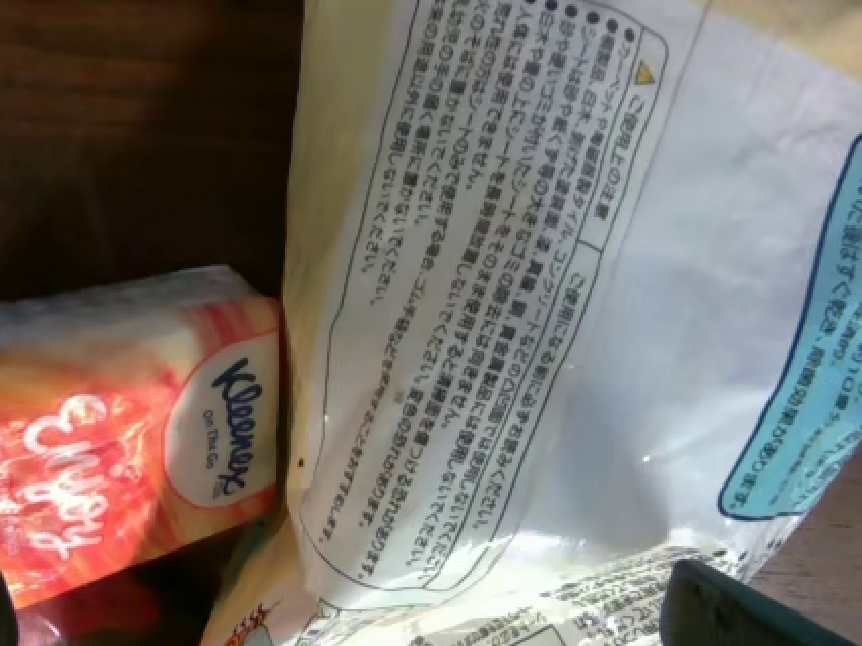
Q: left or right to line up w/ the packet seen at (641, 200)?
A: right
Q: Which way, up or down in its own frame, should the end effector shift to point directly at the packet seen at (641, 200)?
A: up
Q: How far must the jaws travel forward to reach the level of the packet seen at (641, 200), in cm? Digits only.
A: 1.8
